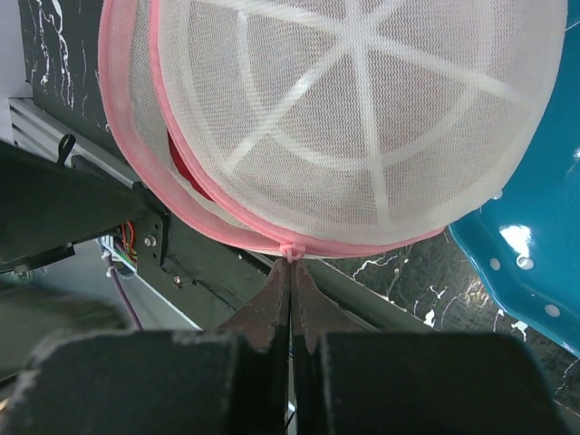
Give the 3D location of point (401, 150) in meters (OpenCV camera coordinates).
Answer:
(0.039, -0.025, 0.128)

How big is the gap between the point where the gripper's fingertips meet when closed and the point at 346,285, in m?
0.15

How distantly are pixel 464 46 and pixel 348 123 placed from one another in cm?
4.5

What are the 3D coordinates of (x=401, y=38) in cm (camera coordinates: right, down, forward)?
(3.5, -5.9, 11.4)

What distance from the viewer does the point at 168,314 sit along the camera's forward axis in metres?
0.44

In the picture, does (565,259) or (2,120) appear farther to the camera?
(2,120)

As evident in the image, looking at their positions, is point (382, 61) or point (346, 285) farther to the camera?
point (346, 285)

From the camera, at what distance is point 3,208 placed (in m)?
0.17

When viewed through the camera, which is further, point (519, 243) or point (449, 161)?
point (519, 243)

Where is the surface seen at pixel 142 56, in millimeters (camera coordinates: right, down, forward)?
(-61, -66, 141)

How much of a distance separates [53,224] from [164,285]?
265 mm

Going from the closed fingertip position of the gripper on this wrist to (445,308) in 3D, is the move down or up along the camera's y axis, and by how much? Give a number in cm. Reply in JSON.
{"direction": "down", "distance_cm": 4.0}

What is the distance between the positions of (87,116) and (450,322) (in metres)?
0.47

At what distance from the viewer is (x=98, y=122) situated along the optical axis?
1.411 ft

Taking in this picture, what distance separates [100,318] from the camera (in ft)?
0.36

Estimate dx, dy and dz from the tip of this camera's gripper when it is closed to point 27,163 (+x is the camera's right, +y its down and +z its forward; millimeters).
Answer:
(-120, -46, 12)

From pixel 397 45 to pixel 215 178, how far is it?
0.268 feet

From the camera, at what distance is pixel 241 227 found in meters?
0.16

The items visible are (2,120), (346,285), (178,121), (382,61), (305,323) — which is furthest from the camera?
(2,120)

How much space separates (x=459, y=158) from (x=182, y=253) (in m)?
0.33

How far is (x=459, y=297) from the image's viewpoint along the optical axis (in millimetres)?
232

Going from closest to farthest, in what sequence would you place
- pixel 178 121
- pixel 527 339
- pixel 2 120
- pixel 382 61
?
pixel 382 61
pixel 178 121
pixel 527 339
pixel 2 120

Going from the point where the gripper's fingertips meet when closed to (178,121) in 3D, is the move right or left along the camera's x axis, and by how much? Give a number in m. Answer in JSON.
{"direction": "left", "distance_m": 0.044}

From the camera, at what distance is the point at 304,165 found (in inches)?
5.28

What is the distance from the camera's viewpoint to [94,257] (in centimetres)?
52.5

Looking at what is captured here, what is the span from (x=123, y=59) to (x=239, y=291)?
25.1 cm

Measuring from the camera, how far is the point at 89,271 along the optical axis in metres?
0.55
